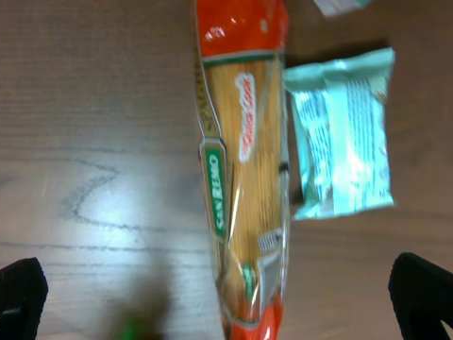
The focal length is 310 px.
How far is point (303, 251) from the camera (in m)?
0.285
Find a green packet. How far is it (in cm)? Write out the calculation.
Pixel: (337, 88)
Edge pixels: (338, 59), (350, 214)
Apparent span = sqrt((350 - 338)**2 + (214 - 59)**2) = 155 px
Physical span ~ 11.9 cm
Distance = focal length * physical span / apparent span = 310 * 11.9 / 155 = 23.8 cm
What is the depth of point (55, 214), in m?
0.262
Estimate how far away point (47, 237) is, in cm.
26.8
